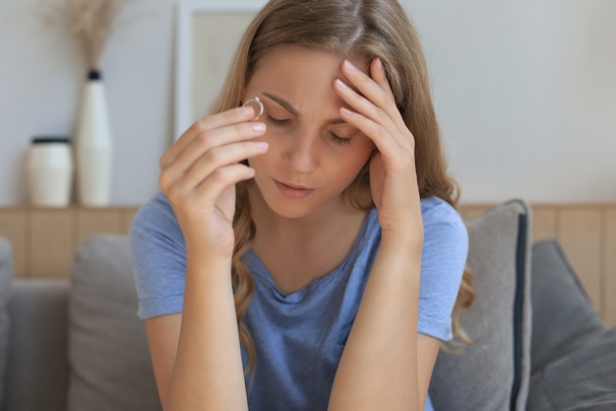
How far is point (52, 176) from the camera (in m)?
2.908
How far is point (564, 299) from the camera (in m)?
1.938
